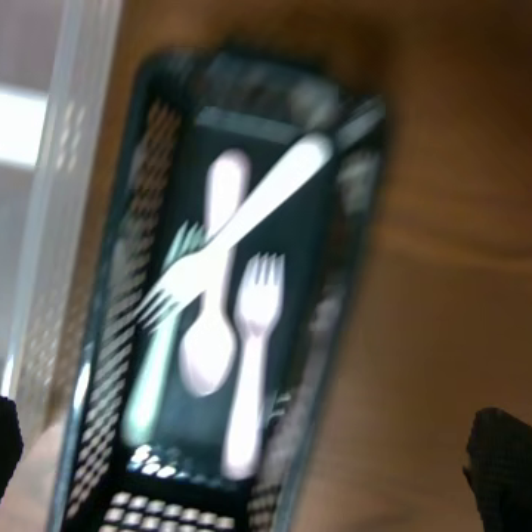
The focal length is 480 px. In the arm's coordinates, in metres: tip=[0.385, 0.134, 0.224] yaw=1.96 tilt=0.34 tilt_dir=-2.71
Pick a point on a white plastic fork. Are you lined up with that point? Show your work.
White plastic fork: pixel (305, 160)
Where the gripper would land: (245, 288)
Error right in the image ≈ 0.037 m
Error up in the image ≈ 0.083 m
Image right, in the arm's axes = (cos(yaw), sin(yaw)) = (cos(1.96), sin(1.96)) = (-0.379, 0.925)
Image up, in the arm's axes = (-sin(yaw), cos(yaw)) = (-0.925, -0.379)
Move = error right × image right + error up × image up = 0.037 × (-0.379, 0.925) + 0.083 × (-0.925, -0.379) = (-0.091, 0.003) m
Target = tip + move = (0.385, 0.134) + (-0.091, 0.003) = (0.294, 0.137) m
Distance to move = √((-0.091)² + 0.003²) = 0.091 m
Lined up (within 0.02 m)? 0.091 ≥ 0.02, so no
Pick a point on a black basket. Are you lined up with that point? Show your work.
Black basket: pixel (249, 101)
Where the gripper would land: (245, 288)
Error right in the image ≈ 0.001 m
Error up in the image ≈ 0.115 m
Image right, in the arm's axes = (cos(yaw), sin(yaw)) = (cos(1.96), sin(1.96)) = (-0.379, 0.925)
Image up, in the arm's axes = (-sin(yaw), cos(yaw)) = (-0.925, -0.379)
Move = error right × image right + error up × image up = 0.001 × (-0.379, 0.925) + 0.115 × (-0.925, -0.379) = (-0.107, -0.043) m
Target = tip + move = (0.385, 0.134) + (-0.107, -0.043) = (0.278, 0.091) m
Distance to move = √((-0.107)² + (-0.043)²) = 0.115 m
Lined up (within 0.02 m)? 0.115 ≥ 0.02, so no
